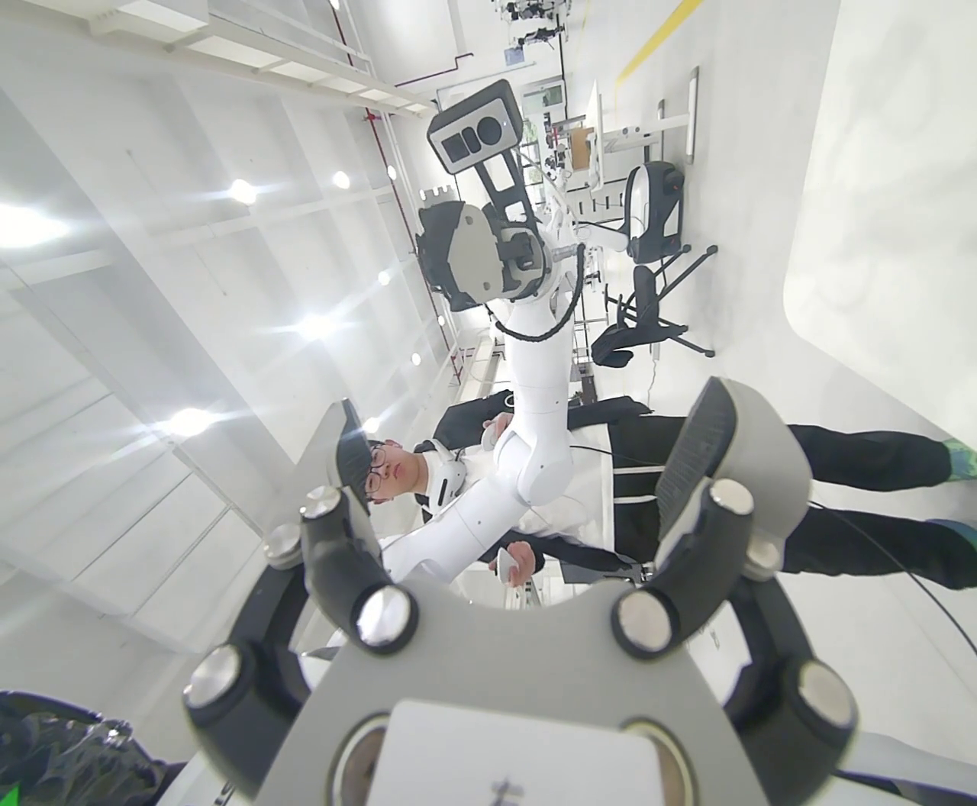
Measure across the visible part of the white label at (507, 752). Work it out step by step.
Actual size ≈ 3.6 cm
Edge pixels: (382, 752), (656, 752)
Size in the image = 656 - 382 = 274 px
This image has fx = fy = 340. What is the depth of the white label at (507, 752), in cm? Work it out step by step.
Distance from the camera = focal length * actual size / size in the image = 340 * 3.6 / 274 = 4.5 cm
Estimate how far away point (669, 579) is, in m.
0.060
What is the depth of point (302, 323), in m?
3.764
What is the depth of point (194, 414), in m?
2.848
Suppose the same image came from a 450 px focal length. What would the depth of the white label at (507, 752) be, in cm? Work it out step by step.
Distance from the camera = focal length * actual size / size in the image = 450 * 3.6 / 274 = 5.9 cm
